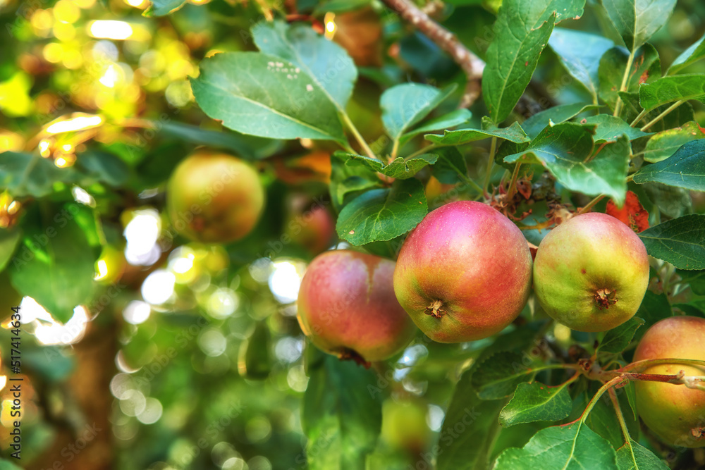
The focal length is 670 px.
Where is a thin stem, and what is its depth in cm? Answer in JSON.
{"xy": [624, 84], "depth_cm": 33.2}
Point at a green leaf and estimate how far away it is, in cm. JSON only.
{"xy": [266, 97], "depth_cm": 34.9}
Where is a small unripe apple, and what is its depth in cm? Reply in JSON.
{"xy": [463, 273], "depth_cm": 27.4}
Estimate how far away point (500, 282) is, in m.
0.276
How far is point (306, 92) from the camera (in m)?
0.359
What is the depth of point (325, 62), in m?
0.390
